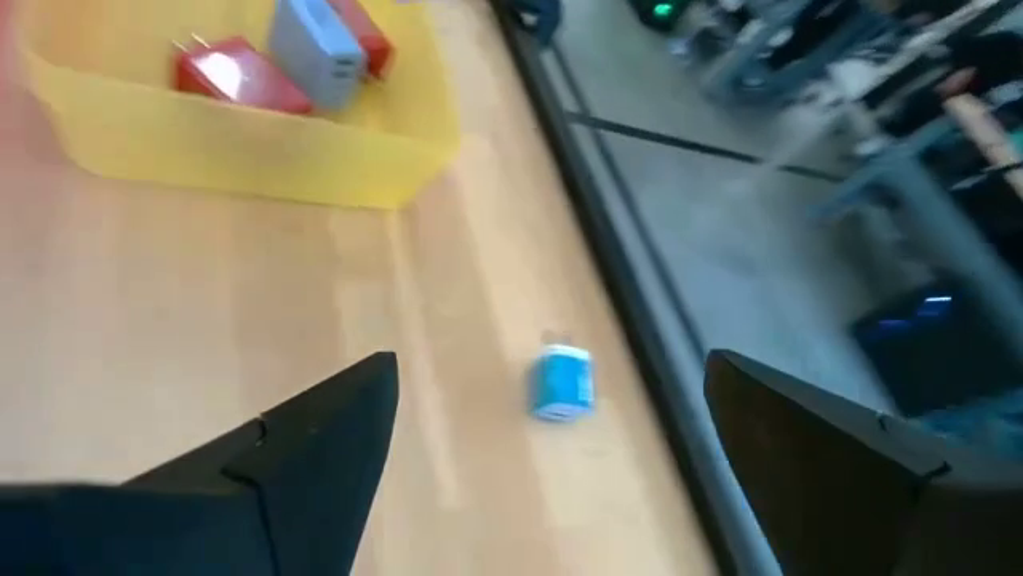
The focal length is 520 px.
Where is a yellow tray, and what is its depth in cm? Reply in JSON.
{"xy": [139, 130], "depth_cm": 22.1}
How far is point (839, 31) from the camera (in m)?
2.80
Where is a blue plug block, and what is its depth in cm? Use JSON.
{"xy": [563, 399], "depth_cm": 27.9}
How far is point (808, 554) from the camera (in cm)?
7.7
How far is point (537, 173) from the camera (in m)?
0.42
